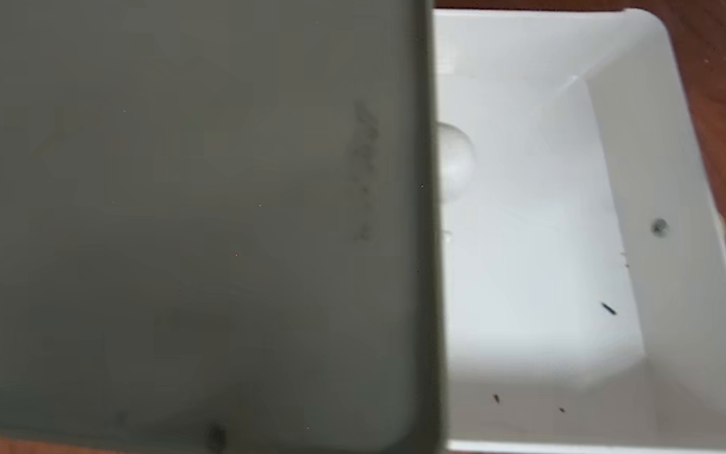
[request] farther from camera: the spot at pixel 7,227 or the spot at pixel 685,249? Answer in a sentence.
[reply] When the spot at pixel 7,227 and the spot at pixel 685,249 are compared by camera distance, the farther is the spot at pixel 685,249.
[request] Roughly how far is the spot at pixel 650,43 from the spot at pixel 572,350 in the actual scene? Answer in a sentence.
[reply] distance from the spot at pixel 650,43 to the spot at pixel 572,350 is roughly 17.9 cm
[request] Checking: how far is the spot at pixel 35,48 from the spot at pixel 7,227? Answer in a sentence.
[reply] The real-world distance between the spot at pixel 35,48 and the spot at pixel 7,227 is approximately 5.8 cm.
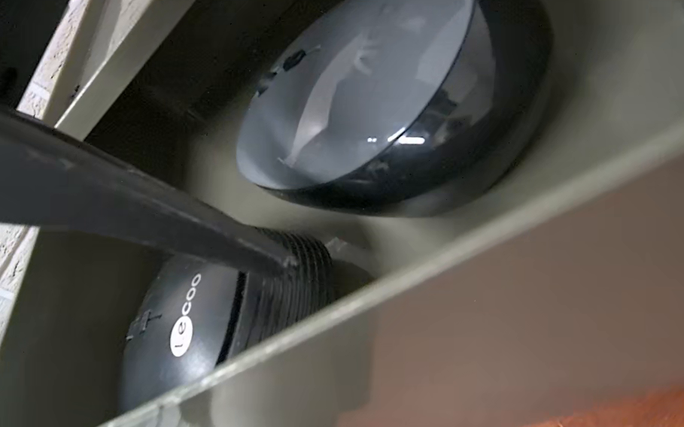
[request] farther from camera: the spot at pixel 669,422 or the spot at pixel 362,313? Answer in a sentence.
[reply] When the spot at pixel 669,422 and the spot at pixel 362,313 are compared by camera distance, the farther is the spot at pixel 669,422.
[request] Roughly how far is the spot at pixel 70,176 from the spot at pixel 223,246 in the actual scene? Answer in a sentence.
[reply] distance from the spot at pixel 70,176 to the spot at pixel 223,246 is roughly 3.9 cm
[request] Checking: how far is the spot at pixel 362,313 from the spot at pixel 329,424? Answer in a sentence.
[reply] The real-world distance between the spot at pixel 362,313 and the spot at pixel 329,424 is approximately 3.6 cm.
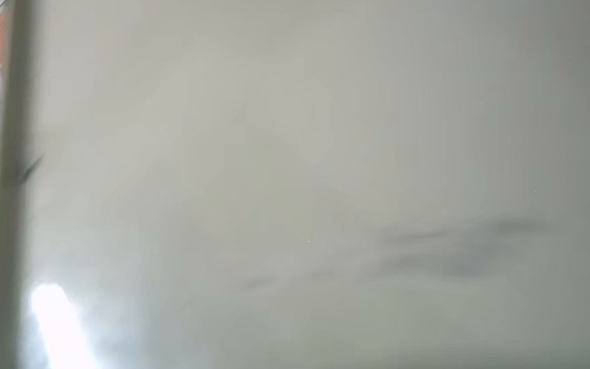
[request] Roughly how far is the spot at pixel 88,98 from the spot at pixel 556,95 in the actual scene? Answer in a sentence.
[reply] distance from the spot at pixel 88,98 to the spot at pixel 556,95 is roughly 12.1 cm
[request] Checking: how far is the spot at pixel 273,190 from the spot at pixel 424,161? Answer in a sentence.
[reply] The real-world distance between the spot at pixel 273,190 and the spot at pixel 424,161 is approximately 3.5 cm.
